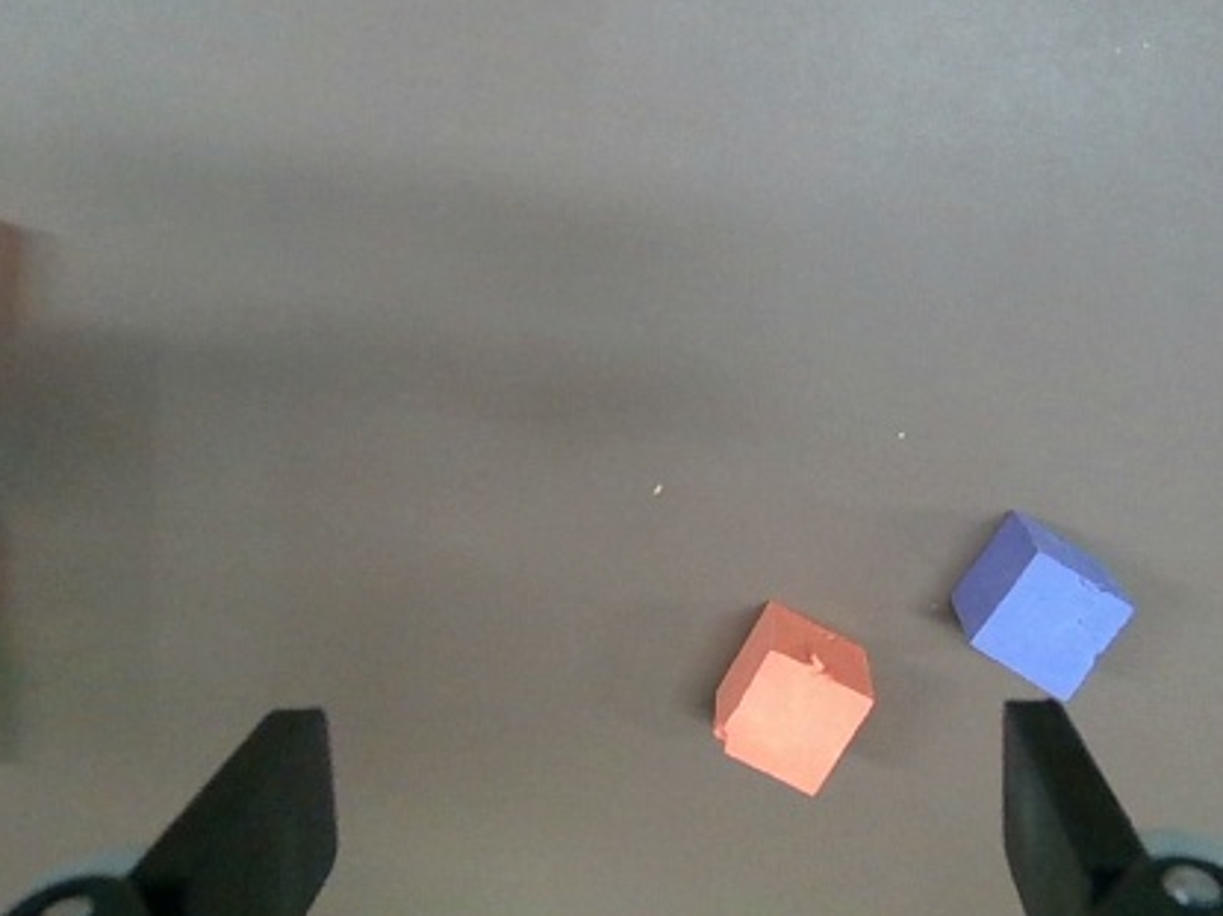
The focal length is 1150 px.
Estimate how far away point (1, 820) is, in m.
0.649
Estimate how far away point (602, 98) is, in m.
0.569
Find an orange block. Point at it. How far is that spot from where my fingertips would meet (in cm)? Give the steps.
Where the fingertips would meet: at (671, 717), depth ≈ 16.4 cm
Orange block: at (794, 696), depth ≈ 56.3 cm
Forward = object depth - fingertip depth = 56.3 - 16.4 = 39.9 cm
Right of the fingertips ≈ 3.4 cm
Down from the fingertips ≈ 13.5 cm
Distance = sqrt(forward^2 + right^2 + down^2) = sqrt(39.9^2 + 3.4^2 + 13.5^2) = 42.3 cm
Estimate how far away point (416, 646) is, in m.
0.624
